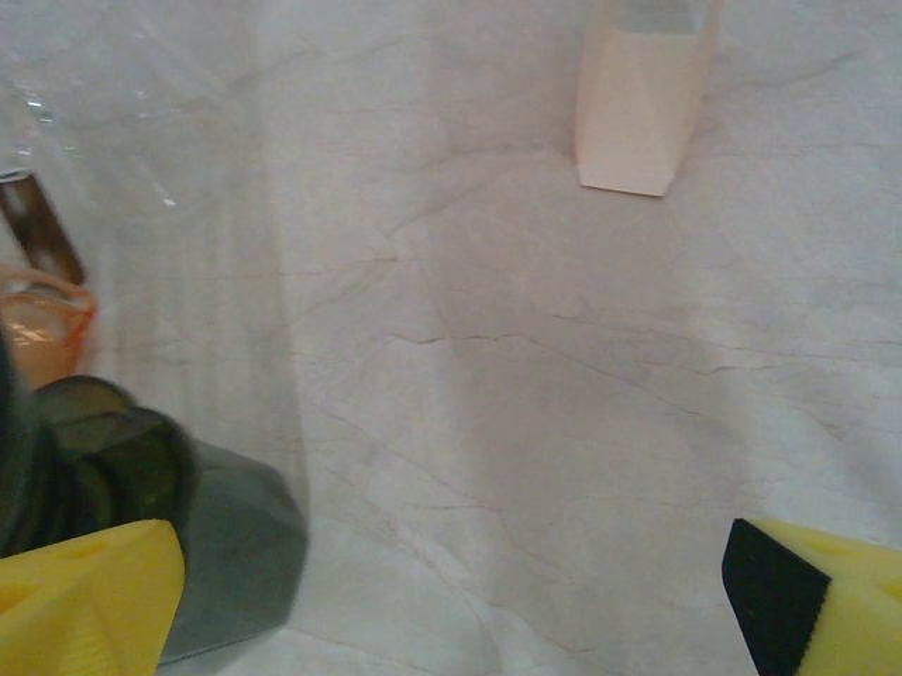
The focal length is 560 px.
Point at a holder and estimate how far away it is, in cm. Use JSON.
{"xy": [641, 106], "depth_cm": 27.7}
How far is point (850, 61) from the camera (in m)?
0.32
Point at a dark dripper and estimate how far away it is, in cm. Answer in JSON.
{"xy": [248, 547], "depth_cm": 20.4}
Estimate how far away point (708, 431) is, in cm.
24.9
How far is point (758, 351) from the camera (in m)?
0.26
